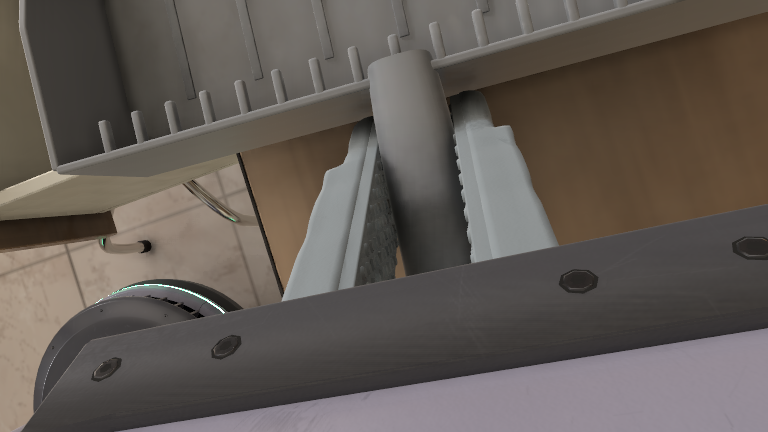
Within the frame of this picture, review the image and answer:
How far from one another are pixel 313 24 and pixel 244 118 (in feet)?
0.202

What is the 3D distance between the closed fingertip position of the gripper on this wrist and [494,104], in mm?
55

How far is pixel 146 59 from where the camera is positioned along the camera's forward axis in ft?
0.708

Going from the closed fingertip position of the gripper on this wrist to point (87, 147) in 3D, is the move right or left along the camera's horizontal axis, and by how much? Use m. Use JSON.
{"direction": "left", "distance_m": 0.123}

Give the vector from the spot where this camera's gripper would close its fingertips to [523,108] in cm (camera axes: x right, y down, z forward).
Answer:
(4.5, -1.7, 3.7)

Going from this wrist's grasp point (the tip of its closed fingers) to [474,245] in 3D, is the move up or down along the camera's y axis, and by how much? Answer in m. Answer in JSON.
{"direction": "down", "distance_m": 0.034}

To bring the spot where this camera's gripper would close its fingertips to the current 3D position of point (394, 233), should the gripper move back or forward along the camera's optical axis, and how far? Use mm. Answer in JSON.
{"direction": "back", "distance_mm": 33}

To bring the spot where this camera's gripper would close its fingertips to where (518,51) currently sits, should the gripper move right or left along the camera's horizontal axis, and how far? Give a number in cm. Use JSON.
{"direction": "right", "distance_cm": 2.5}

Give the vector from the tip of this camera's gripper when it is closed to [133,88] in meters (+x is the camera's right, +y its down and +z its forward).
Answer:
(-0.119, -0.025, 0.035)

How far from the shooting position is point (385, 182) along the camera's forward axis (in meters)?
0.152

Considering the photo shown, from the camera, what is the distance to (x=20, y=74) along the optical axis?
0.440 m

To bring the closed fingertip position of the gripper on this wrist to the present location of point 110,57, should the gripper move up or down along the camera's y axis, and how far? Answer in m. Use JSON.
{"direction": "up", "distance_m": 0.037}

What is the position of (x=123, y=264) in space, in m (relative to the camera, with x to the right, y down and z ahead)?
(-0.571, 0.106, 1.139)

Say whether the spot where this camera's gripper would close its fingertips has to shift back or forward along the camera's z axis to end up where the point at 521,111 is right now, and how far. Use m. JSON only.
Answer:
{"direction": "forward", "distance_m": 0.037}

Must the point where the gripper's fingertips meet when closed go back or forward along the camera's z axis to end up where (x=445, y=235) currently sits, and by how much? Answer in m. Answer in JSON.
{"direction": "back", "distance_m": 0.039}

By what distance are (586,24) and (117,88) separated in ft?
0.591

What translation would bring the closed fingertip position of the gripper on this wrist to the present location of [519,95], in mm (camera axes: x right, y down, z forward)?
(43, -23, 37)

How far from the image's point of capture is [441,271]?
0.077 metres

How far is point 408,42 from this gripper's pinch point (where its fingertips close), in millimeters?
39
